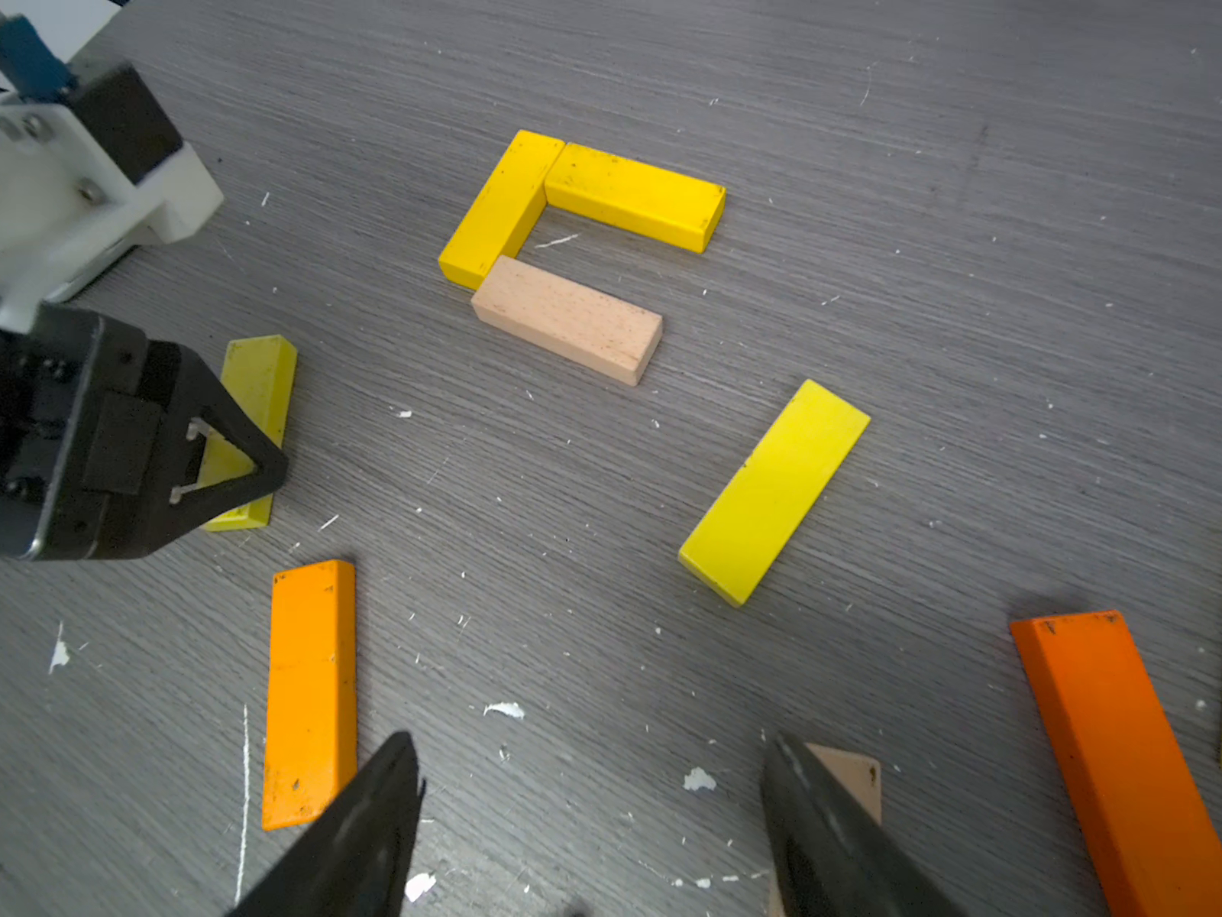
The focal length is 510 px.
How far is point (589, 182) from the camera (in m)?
0.265
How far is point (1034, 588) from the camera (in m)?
0.189
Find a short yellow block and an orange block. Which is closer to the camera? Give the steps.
Short yellow block: pixel (639, 199), depth: about 25.8 cm
Orange block: pixel (314, 597), depth: about 20.9 cm
Depths: 20.9 < 25.8
Answer: orange block
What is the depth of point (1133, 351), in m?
0.214
